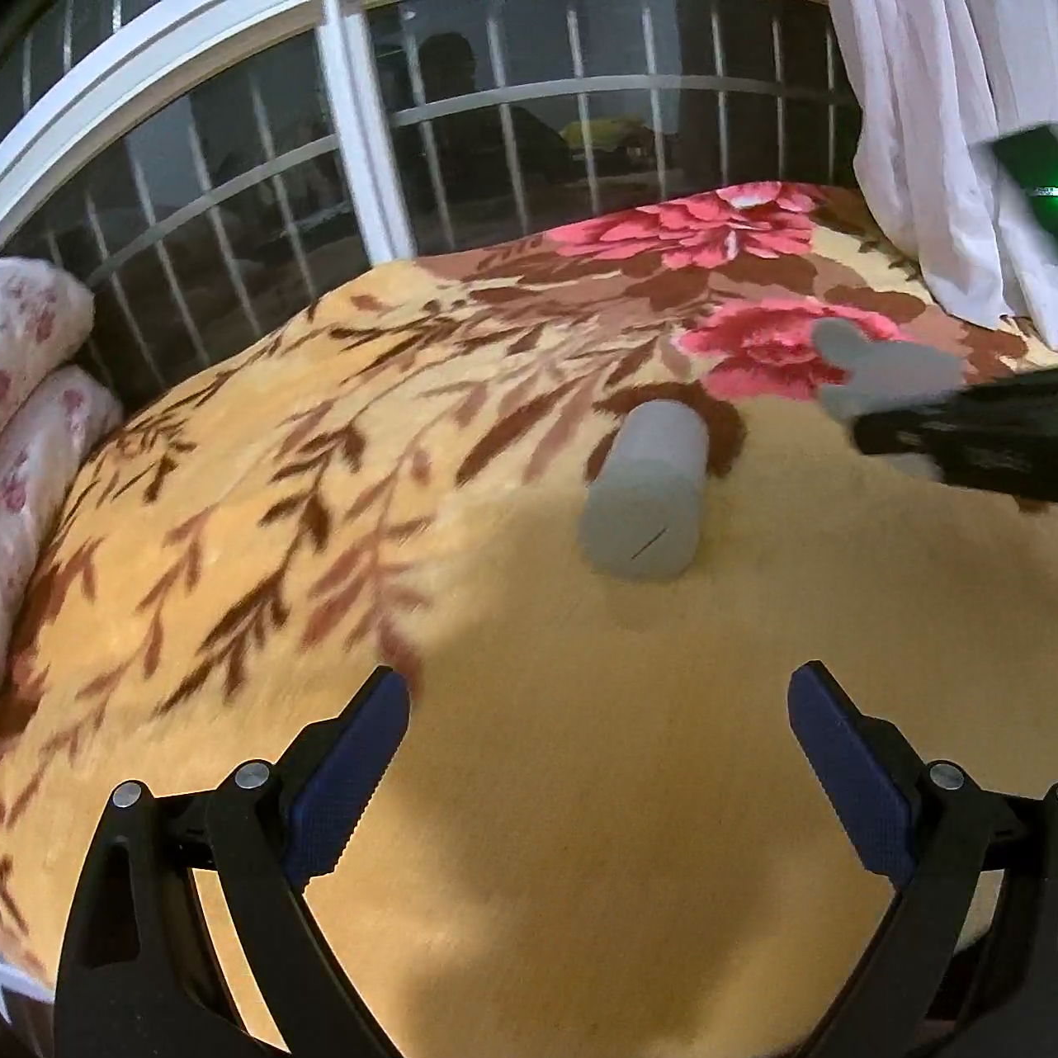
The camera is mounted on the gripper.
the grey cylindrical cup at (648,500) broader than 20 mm Yes
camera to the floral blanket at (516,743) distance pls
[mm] 152 mm
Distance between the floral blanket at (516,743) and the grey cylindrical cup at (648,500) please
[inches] 3.9 in
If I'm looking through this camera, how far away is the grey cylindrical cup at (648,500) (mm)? 192 mm
